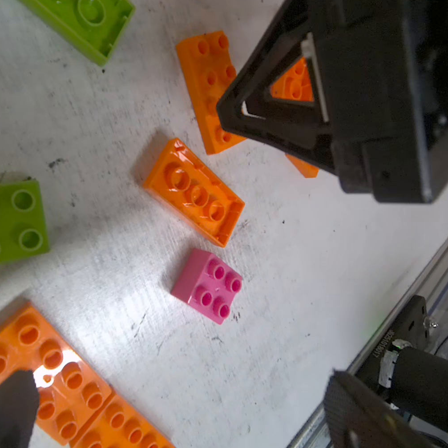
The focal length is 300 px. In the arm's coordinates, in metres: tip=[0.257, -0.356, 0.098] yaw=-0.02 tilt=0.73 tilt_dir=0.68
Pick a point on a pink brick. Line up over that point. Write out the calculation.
Pink brick: at (208, 286)
Spot straight below the gripper: (98, 315)
Gap right in the picture ~ 0.059 m
Gap up in the picture ~ 0.011 m
Picture right, in the arm's axes = (cos(yaw), sin(yaw)) = (cos(-0.02), sin(-0.02)) = (1.000, -0.020)
Picture up, in the arm's axes = (-sin(yaw), cos(yaw)) = (0.020, 1.000)
Move = gap right * picture right + gap up * picture up = 0.059 * (1.000, -0.020) + 0.011 * (0.020, 1.000) = (0.059, 0.010) m
New position = tip + move = (0.257, -0.356) + (0.059, 0.010) = (0.316, -0.346) m
Distance to move = sqrt(0.059**2 + 0.010**2) = 0.060 m
Lined up already (within 0.02 m)? 0.060 >= 0.02, so no
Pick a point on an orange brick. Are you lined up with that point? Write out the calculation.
Orange brick: at (181, 182)
Spot straight below the gripper: (98, 315)
Gap right in the picture ~ 0.045 m
Gap up in the picture ~ 0.068 m
Picture right, in the arm's axes = (cos(yaw), sin(yaw)) = (cos(-0.02), sin(-0.02)) = (1.000, -0.020)
Picture up, in the arm's axes = (-sin(yaw), cos(yaw)) = (0.020, 1.000)
Move = gap right * picture right + gap up * picture up = 0.045 * (1.000, -0.020) + 0.068 * (0.020, 1.000) = (0.046, 0.067) m
New position = tip + move = (0.257, -0.356) + (0.046, 0.067) = (0.303, -0.289) m
Distance to move = sqrt(0.046**2 + 0.067**2) = 0.081 m
Lined up (within 0.02 m)? 0.081 >= 0.02, so no
